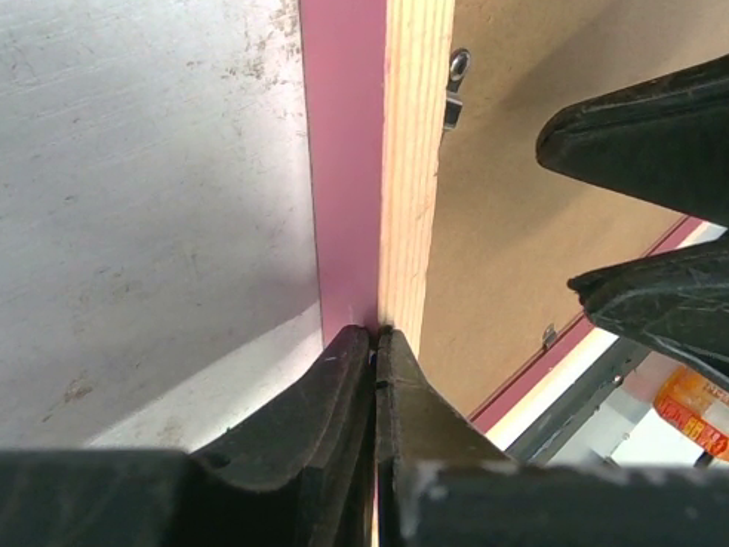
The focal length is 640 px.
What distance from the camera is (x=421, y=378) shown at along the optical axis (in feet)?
0.35

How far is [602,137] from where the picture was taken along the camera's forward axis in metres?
0.14

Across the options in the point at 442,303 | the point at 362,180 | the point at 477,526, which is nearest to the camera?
the point at 477,526

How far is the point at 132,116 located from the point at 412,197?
5.2 centimetres

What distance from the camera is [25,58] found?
8.0 cm

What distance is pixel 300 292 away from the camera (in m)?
0.15

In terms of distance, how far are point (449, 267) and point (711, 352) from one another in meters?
0.08

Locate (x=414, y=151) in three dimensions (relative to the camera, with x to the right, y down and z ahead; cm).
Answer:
(0.9, -2.2, 11.4)

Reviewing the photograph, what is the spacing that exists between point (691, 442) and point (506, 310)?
3.327ft

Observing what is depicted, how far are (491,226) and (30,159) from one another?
0.438 ft

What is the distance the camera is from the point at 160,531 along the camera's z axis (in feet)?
0.11

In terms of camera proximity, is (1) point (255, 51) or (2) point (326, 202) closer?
(1) point (255, 51)

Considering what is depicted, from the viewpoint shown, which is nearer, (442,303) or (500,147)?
(500,147)

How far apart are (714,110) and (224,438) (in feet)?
0.39

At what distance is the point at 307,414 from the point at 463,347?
14.4 centimetres

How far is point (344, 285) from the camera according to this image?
142mm

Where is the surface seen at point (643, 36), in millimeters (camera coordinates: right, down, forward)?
(86, -73, 191)

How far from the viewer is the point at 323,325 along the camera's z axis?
162mm

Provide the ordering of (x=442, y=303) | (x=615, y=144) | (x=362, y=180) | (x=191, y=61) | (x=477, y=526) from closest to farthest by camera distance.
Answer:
(x=477, y=526)
(x=191, y=61)
(x=362, y=180)
(x=615, y=144)
(x=442, y=303)

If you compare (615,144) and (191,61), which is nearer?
(191,61)

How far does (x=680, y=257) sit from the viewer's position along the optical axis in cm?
11.1

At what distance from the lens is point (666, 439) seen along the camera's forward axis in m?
1.09

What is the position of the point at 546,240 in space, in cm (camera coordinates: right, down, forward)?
(6.6, -1.2, 23.0)
